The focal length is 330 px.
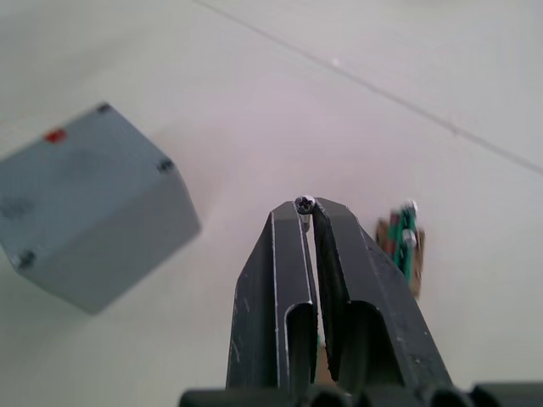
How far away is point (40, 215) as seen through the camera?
14.0 centimetres

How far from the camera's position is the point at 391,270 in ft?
0.22

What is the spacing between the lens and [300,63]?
29.1cm

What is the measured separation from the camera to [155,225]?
6.34 inches

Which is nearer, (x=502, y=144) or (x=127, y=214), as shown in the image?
(x=127, y=214)

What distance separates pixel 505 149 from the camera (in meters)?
0.22

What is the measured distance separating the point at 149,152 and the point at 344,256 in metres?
0.12

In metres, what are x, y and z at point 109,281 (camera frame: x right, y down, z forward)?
(-0.077, 0.039, 0.159)

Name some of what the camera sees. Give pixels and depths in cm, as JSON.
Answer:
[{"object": "small screw", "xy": [304, 203], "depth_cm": 9.4}]

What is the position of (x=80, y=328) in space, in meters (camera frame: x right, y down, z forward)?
(-0.094, 0.064, 0.163)

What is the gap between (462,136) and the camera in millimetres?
228

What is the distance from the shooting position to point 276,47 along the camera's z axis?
0.31m

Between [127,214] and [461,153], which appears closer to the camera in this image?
[127,214]

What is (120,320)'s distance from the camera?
0.540 ft

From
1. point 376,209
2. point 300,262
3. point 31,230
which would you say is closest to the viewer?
point 300,262

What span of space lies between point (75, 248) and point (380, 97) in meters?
0.23

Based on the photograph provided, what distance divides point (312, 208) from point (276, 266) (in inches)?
1.15

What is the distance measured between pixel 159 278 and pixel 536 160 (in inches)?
9.51
